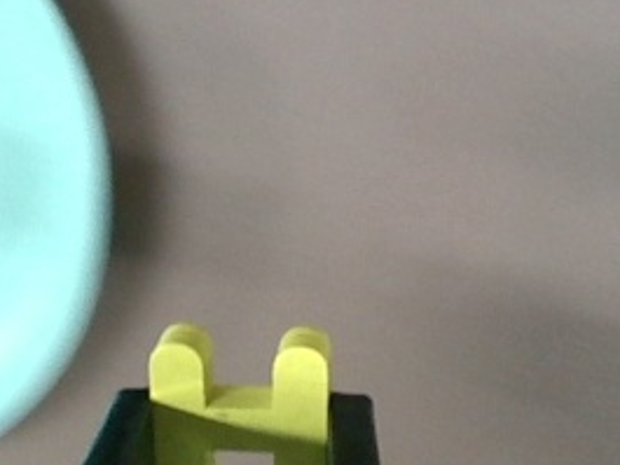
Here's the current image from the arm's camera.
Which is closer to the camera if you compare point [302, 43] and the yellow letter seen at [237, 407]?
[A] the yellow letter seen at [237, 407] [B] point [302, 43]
A
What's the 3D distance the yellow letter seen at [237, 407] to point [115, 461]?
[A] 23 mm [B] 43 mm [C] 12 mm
A
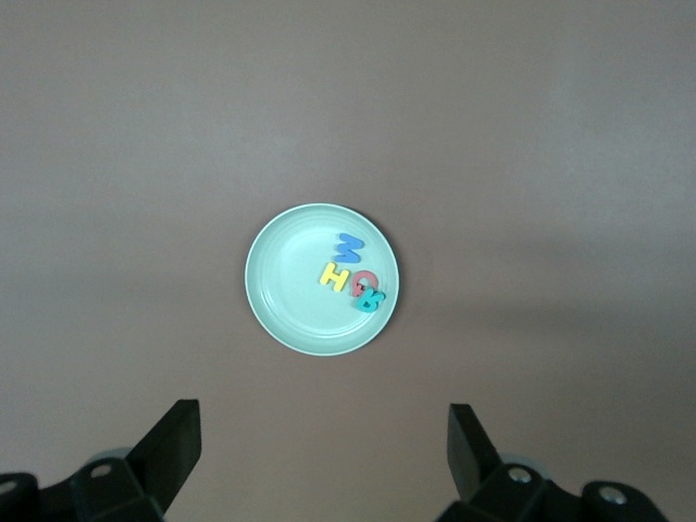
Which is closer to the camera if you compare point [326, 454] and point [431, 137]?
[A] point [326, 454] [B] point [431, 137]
B
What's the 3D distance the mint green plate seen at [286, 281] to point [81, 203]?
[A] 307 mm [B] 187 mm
A
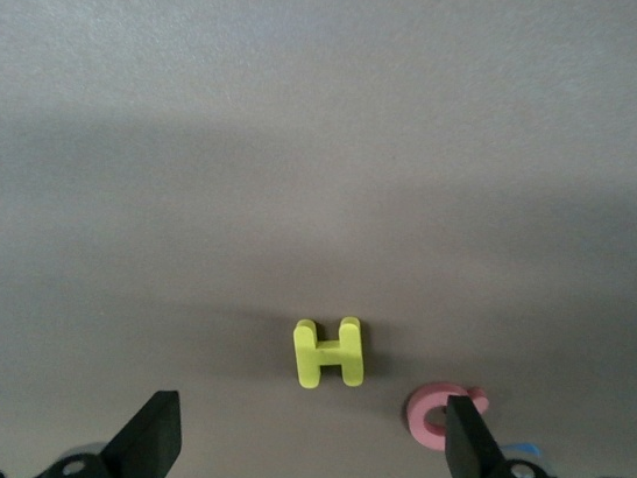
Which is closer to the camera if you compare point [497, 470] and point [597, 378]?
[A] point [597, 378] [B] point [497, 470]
B
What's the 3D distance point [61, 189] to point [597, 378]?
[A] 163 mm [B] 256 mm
B
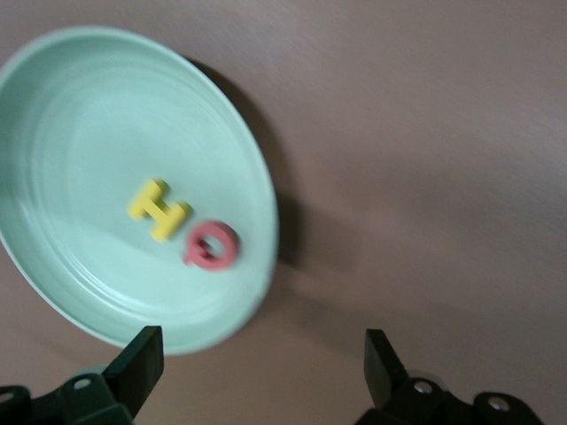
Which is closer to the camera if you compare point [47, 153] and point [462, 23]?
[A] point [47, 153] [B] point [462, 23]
B
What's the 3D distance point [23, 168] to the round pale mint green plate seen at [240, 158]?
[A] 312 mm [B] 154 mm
B
